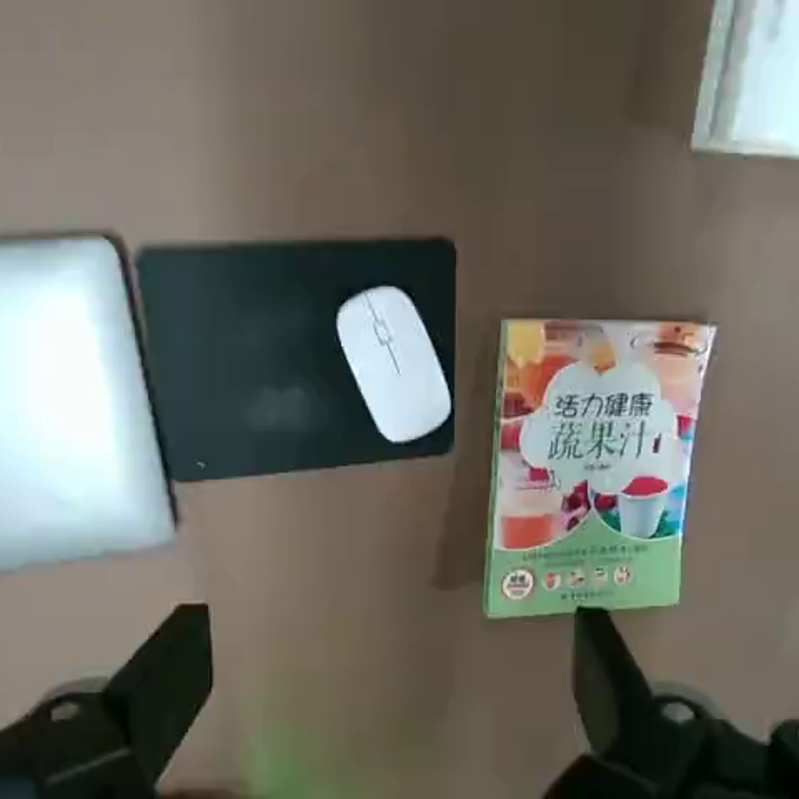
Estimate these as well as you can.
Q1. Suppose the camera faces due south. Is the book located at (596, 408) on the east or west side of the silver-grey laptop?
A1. west

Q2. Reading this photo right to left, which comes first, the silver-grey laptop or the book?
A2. the book

